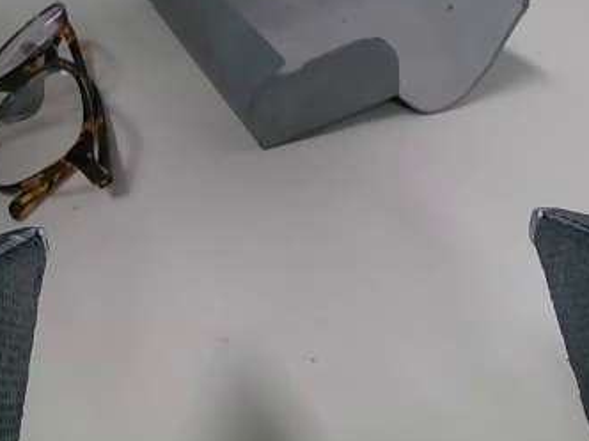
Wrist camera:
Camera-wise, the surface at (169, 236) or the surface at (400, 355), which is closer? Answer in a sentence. The surface at (400, 355) is nearer.
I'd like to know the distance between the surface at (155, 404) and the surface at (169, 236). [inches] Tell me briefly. 2.4 inches or so.
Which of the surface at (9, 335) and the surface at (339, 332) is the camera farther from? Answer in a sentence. My answer is the surface at (339, 332).
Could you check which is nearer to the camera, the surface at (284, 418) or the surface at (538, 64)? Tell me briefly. The surface at (284, 418), it seems.
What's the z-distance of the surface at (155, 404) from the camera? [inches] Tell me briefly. Close to 6.2 inches.
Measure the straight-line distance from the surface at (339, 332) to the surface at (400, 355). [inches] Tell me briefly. About 0.6 inches, straight-line.
